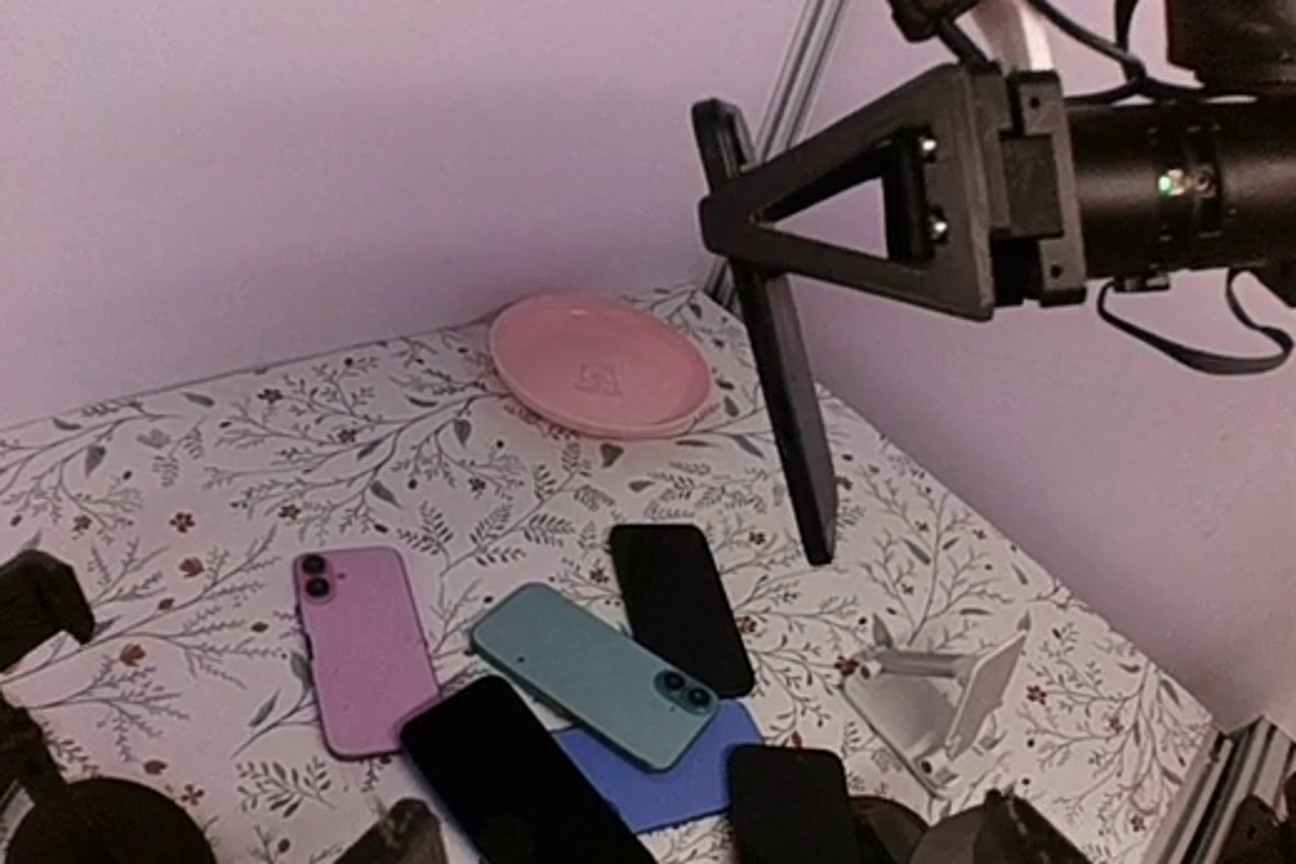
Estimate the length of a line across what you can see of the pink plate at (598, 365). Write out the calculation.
True span ≈ 19.1 cm
Edges: (493, 331), (702, 401)
Span in pixels = √((702 − 493)² + (401 − 331)²) = 220 px
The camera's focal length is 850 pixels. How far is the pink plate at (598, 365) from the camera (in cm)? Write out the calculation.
Distance from the camera = focal length × true span / span in pixels = 850 × 19.1 / 220 = 73.8 cm
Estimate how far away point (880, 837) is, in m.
0.43
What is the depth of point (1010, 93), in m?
0.20
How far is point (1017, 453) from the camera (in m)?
0.77
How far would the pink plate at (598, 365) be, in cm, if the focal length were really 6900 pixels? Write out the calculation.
Distance from the camera = focal length × true span / span in pixels = 6900 × 19.1 / 220 = 599.0 cm
